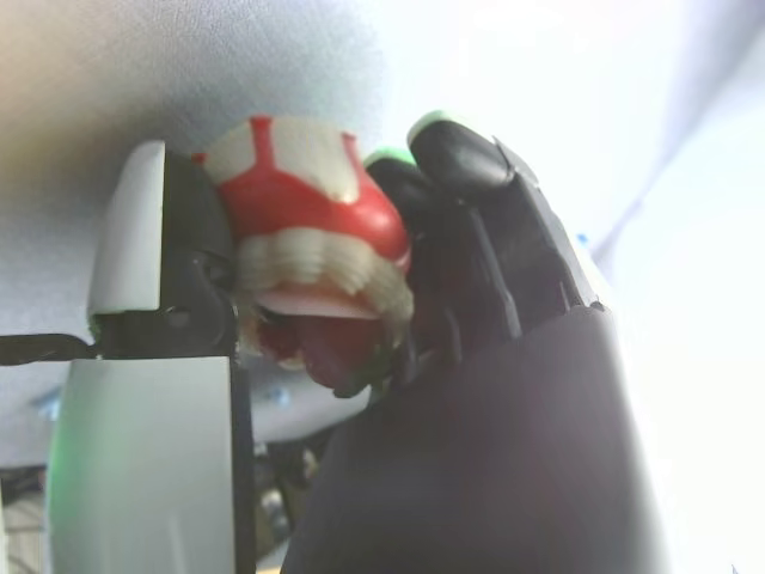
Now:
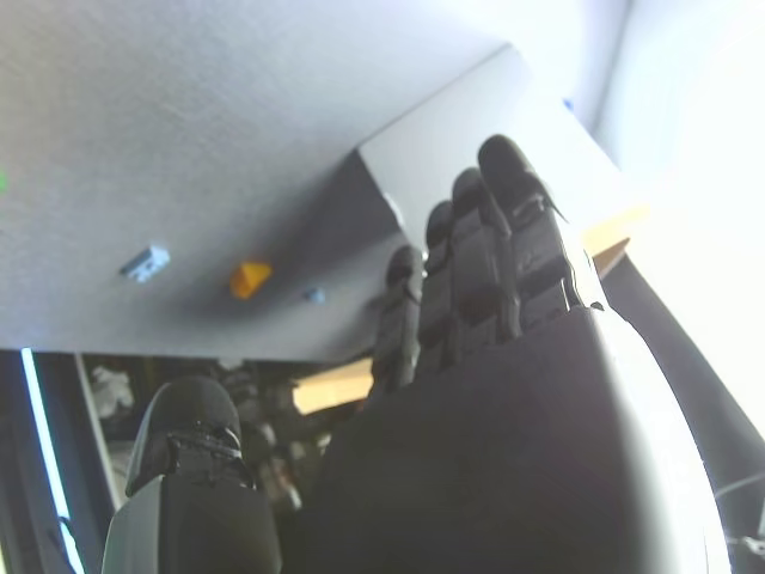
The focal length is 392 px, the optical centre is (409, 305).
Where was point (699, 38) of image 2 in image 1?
[742, 209]
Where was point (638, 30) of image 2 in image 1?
[669, 180]
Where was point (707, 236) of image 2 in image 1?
[712, 384]
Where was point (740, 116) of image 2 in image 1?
out of view
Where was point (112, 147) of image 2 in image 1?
[20, 299]
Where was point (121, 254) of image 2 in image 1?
[31, 389]
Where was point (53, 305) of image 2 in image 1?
out of view
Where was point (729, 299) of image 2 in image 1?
[728, 448]
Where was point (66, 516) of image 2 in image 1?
out of view
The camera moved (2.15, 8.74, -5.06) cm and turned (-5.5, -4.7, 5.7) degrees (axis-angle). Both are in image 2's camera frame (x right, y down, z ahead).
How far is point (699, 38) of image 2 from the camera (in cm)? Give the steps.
Same point in image 1: (742, 209)
Lens distortion: small
Corrected for the turn = (742, 209) rotated by (5.5, 4.7, -5.7) degrees = (800, 120)
Parallax in x = 800 - 699 = 101 px
Pixels from centre = 800 - 409 = 391 px
Depth = (focal length * move right - pixels from centre * move ahead) / parallax = (392 * 2.15 - 391 * (-5.06)) / 101 = (842.8 - (-1978.46)) / 101 = 2821.26 / 101 = 27.9 cm
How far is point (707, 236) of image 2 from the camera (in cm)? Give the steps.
Same point in image 1: (712, 384)
Lens distortion: small
Corrected for the turn = (712, 384) rotated by (5.5, 4.7, -5.7) degrees = (768, 316)
Parallax in y = 316 - 236 = 80 px
Pixels from centre = 316 - 305 = 11 px
Depth = (focal length * move down - pixels from centre * move ahead) / parallax = (392 * 8.74 - 11 * (-5.06)) / 80 = (3426.08 - (-55.66)) / 80 = 3481.74 / 80 = 43.5 cm
